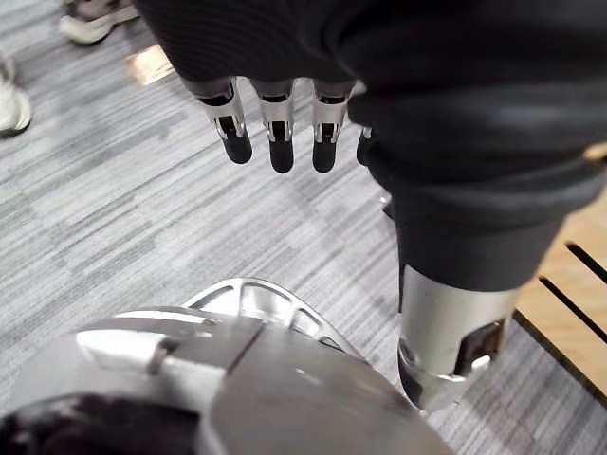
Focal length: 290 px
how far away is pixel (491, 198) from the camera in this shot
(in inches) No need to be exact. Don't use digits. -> two inches
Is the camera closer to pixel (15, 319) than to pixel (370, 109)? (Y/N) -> N
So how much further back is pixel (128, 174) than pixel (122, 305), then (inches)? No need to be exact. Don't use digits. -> four inches
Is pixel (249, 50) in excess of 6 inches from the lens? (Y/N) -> N
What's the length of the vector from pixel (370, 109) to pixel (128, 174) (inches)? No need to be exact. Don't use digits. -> twenty-eight inches
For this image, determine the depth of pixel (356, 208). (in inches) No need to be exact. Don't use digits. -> twenty-six inches
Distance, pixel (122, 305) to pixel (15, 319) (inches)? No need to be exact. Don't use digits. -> seven inches
